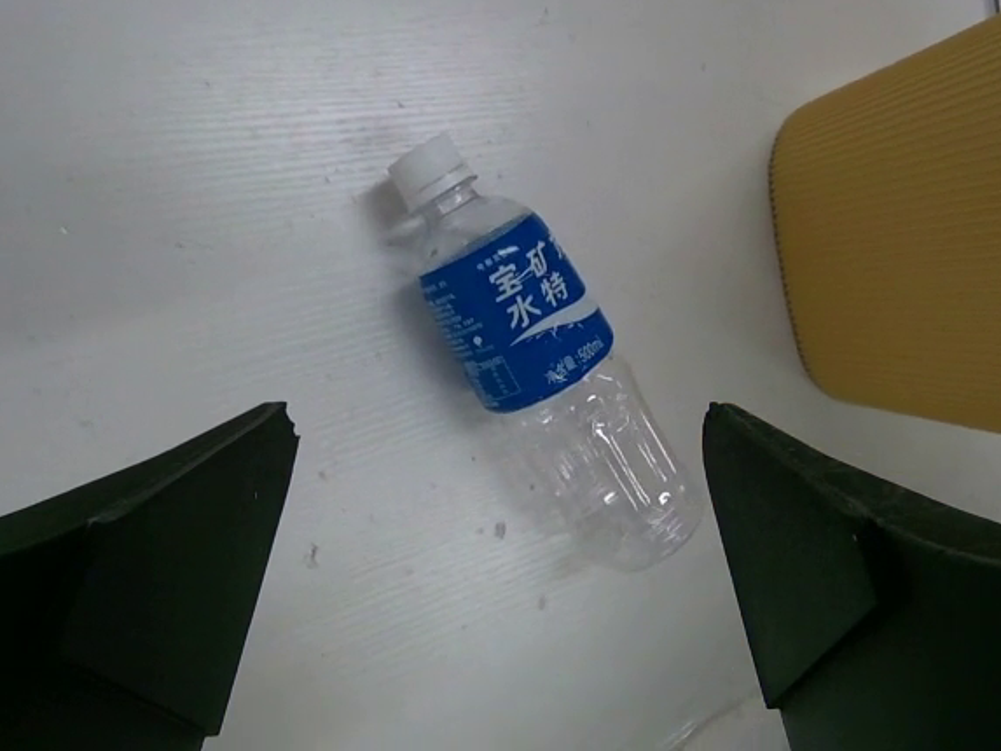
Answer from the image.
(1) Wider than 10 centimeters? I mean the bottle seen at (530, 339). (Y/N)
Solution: N
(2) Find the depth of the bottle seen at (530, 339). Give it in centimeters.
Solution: Estimated at 27.2 centimeters.
